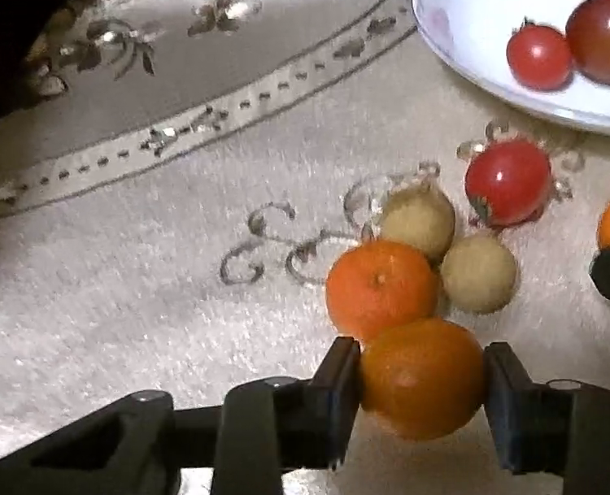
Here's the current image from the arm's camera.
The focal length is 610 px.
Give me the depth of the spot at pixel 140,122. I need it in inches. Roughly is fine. The camera sees the spot at pixel 140,122 at a depth of 11 in.
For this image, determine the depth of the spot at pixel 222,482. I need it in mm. In this image, the depth of the spot at pixel 222,482 is roughly 75 mm.
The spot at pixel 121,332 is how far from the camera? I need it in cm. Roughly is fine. The z-distance from the camera to the spot at pixel 121,332 is 21 cm.
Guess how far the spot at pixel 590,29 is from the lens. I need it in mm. The distance from the camera to the spot at pixel 590,29 is 218 mm.
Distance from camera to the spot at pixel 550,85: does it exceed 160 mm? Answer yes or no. yes
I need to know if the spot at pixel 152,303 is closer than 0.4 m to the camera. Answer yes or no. yes
